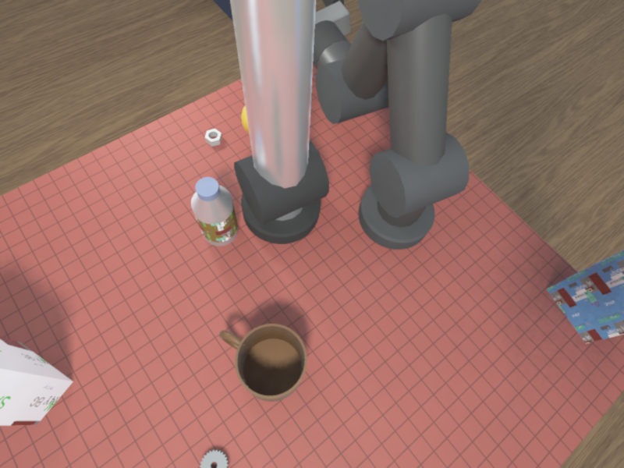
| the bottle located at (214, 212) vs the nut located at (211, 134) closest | The bottle |
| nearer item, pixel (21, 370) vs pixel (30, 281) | Pixel (21, 370) |
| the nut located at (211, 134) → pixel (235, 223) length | 20.2cm |
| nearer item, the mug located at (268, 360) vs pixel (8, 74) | The mug located at (268, 360) |
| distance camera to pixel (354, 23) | 178.9cm |
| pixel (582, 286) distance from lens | 57.5cm |
